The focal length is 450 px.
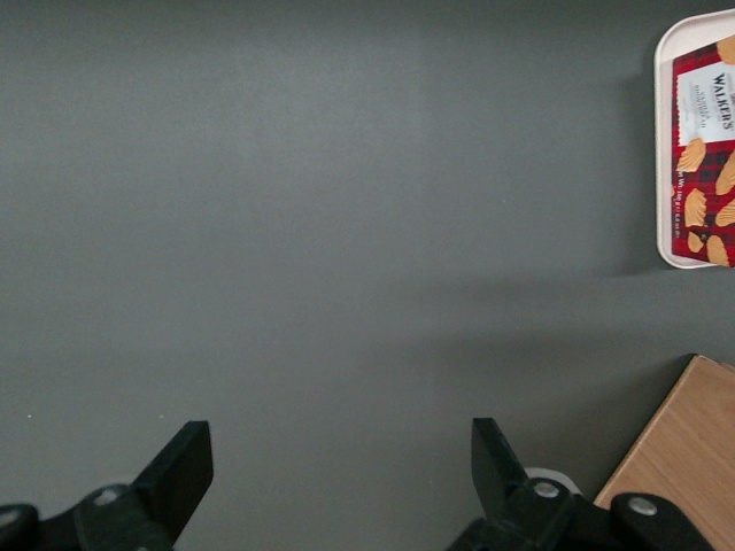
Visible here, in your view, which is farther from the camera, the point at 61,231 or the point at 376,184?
the point at 61,231

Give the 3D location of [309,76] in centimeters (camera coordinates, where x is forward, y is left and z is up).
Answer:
(50.8, 7.0, 23.5)

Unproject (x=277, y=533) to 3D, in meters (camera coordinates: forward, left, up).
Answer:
(0.660, 0.139, -0.375)

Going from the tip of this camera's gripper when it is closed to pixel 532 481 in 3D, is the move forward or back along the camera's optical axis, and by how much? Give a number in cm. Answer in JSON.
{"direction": "back", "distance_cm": 5.5}

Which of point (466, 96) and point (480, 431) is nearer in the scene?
point (480, 431)

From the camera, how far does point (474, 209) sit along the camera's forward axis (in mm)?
525

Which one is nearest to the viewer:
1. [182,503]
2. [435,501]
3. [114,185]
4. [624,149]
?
[182,503]

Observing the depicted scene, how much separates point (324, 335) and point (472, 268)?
0.678ft

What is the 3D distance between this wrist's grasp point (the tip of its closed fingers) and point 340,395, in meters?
0.446

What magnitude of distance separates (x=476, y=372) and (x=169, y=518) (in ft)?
1.620

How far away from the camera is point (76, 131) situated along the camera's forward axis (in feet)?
1.796

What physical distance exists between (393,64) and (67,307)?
532mm

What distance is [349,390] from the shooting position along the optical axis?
594mm

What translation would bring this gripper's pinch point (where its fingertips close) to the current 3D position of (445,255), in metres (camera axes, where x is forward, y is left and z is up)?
(0.377, -0.102, 0.084)

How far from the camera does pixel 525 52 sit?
18.97 inches

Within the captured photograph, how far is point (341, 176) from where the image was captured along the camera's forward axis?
20.87 inches

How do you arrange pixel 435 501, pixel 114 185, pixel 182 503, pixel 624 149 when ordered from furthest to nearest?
pixel 435 501 > pixel 114 185 > pixel 624 149 > pixel 182 503

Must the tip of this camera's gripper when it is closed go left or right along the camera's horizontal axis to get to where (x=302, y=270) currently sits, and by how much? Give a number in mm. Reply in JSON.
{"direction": "left", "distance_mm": 74}

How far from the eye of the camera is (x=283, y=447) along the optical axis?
2.049 feet

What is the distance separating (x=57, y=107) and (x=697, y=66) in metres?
0.714

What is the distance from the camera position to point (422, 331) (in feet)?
1.856

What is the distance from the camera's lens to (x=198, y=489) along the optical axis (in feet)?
0.453

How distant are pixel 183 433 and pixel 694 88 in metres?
0.550

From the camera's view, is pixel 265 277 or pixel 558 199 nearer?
pixel 558 199

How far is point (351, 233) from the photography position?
545 millimetres

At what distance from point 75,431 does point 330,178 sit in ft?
1.741

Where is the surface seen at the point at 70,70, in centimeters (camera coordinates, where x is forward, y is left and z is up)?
(53.1, 36.0, 25.3)
